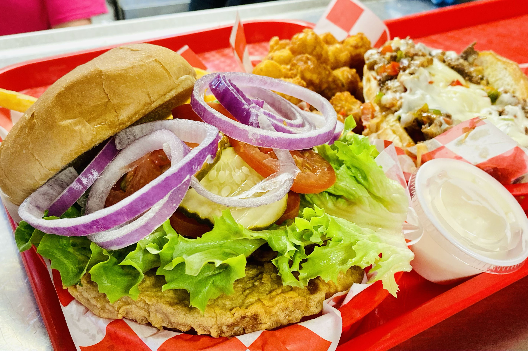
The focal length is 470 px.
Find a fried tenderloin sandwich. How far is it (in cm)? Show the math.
Position in the image: (199, 196)
Edges: (0, 151), (412, 253)
Apparent span = √((412 - 0)² + (253 - 151)²) = 424 px
Physical span ≈ 17.0 cm
Depth = focal length × physical span / apparent span = 470 × 17.0 / 424 = 18.8 cm
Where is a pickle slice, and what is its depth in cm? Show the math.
Position in the image: (231, 186)
Edges: (190, 189), (285, 209)
Apparent span = √((285 - 190)² + (209 - 189)²) = 97 px
Physical span ≈ 4.1 cm
Depth = focal length × physical span / apparent span = 470 × 4.1 / 97 = 19.9 cm
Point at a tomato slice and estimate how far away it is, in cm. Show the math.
Position in the image: (269, 161)
Edges: (174, 108), (331, 184)
Apparent span = √((331 - 174)² + (184 - 108)²) = 174 px
Physical span ≈ 7.7 cm
Depth = focal length × physical span / apparent span = 470 × 7.7 / 174 = 20.8 cm
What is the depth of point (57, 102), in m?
0.180
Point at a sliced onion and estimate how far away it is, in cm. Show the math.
Position in the image: (135, 198)
Edges: (45, 231), (218, 135)
Apparent span = √((218 - 45)² + (231 - 135)²) = 198 px
Physical span ≈ 7.2 cm
Depth = focal length × physical span / apparent span = 470 × 7.2 / 198 = 17.1 cm
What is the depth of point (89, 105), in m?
0.181
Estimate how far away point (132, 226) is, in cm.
17.7
